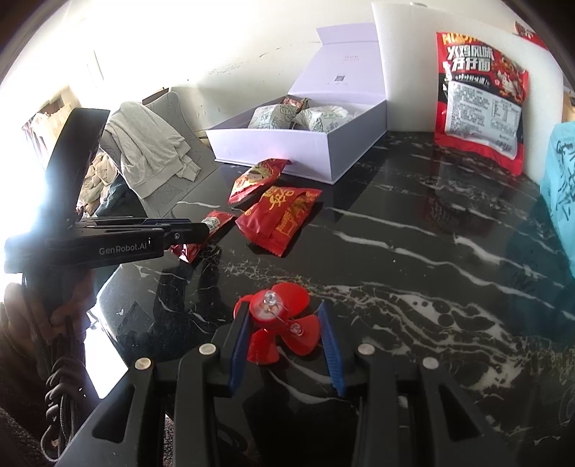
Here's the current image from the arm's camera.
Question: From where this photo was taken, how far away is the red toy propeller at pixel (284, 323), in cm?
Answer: around 10cm

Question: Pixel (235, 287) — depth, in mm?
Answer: around 165mm

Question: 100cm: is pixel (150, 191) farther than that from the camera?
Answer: no

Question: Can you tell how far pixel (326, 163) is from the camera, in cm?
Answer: around 21cm

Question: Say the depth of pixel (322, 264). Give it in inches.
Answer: around 6in

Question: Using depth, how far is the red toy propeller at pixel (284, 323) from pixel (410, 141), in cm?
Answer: around 33cm

